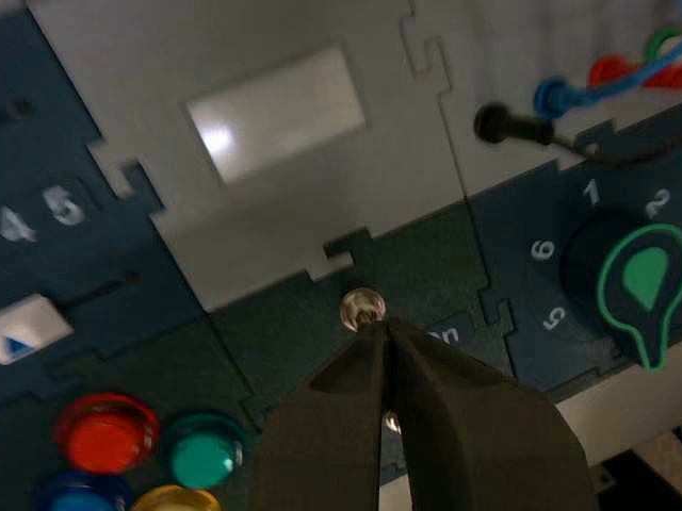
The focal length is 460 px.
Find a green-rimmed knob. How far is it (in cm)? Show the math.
Pixel: (630, 258)
Edges: (563, 265), (679, 303)
Size in the image = sqrt((679 - 563)^2 + (303 - 265)^2) = 122 px
Real size ≈ 4.5 cm
Distance from the camera = focal length * real size / size in the image = 460 * 4.5 / 122 = 17.0 cm
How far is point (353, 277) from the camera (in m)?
0.165
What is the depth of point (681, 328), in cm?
20.9
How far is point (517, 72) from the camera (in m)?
0.155
